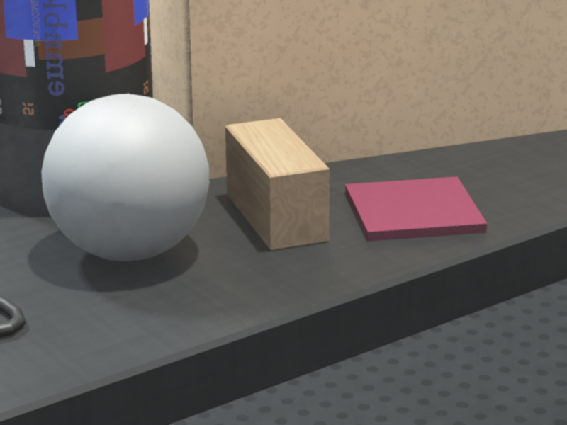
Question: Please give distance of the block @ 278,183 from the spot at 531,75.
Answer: About 174 mm.

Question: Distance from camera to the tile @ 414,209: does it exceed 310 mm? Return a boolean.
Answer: True

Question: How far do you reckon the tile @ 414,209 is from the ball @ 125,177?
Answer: About 138 mm.

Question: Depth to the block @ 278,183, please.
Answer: About 675 mm.

